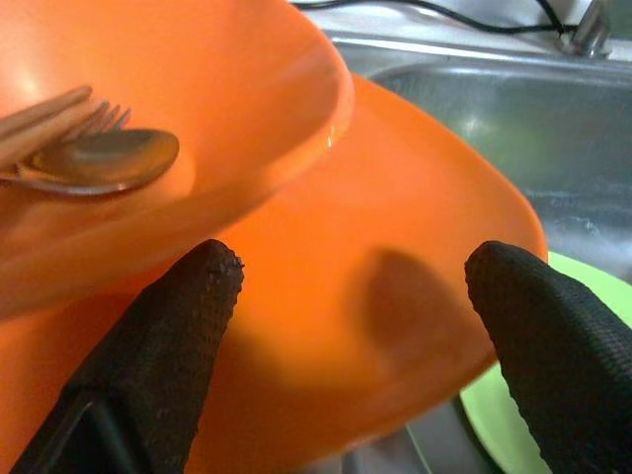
[request] I'm wondering how far the spoon at pixel (100, 163) is from the surface at (114, 397). Answer in millimetres.
[reply] ~111 millimetres
[request] What depth does the camera see the surface at (446, 138) at? Answer in millimetres.
[reply] ~173 millimetres
[request] Which has more distance from the camera: the spoon at pixel (100, 163) or the surface at (382, 27)?
[reply] the surface at (382, 27)
[request] What's the depth to the surface at (508, 108)? Answer in millimetres.
[reply] ~342 millimetres
[request] 200 millimetres: is the surface at (199, 144) farther than that from the camera?
[reply] no
[request] Camera-to-surface at (423, 350) range? Answer in millimetres.
[reply] ~106 millimetres
